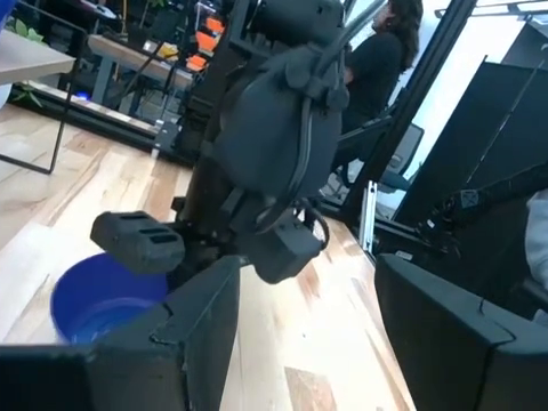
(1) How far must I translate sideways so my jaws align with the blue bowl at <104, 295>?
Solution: 14.6 centimetres to the left
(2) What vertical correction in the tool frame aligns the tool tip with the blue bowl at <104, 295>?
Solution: 10.6 centimetres down
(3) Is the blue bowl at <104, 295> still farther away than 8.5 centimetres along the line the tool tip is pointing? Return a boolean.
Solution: True
